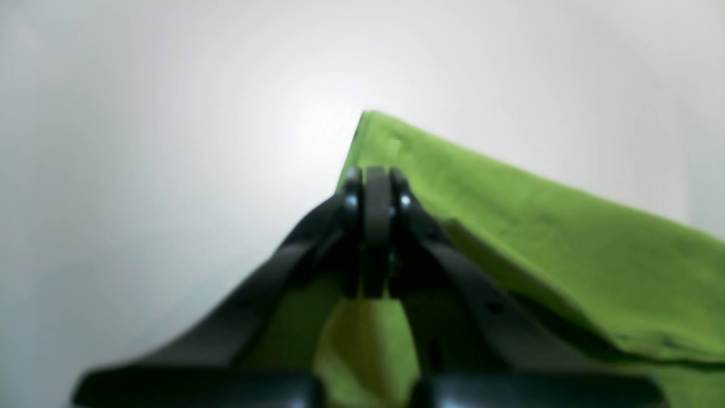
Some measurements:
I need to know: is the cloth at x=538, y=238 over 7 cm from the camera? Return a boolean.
true
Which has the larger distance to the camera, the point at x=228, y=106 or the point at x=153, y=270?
the point at x=228, y=106
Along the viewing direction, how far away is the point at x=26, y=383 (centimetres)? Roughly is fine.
about 13 cm
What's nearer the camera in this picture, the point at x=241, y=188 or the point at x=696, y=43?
the point at x=241, y=188
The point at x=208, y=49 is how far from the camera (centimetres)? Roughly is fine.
about 18 cm
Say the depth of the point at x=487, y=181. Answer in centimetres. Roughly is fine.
about 17 cm
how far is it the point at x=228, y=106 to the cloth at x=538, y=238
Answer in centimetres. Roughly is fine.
about 19 cm
